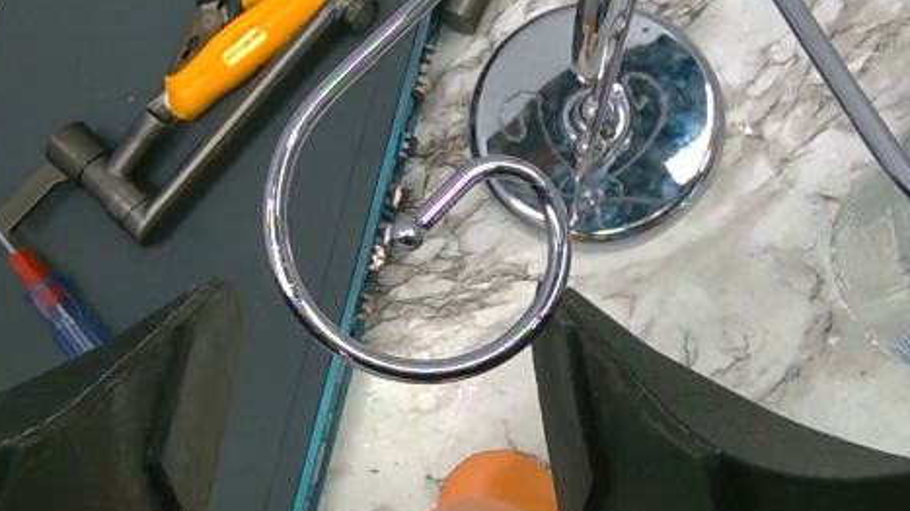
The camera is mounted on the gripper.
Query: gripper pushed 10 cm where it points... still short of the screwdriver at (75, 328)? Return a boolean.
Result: true
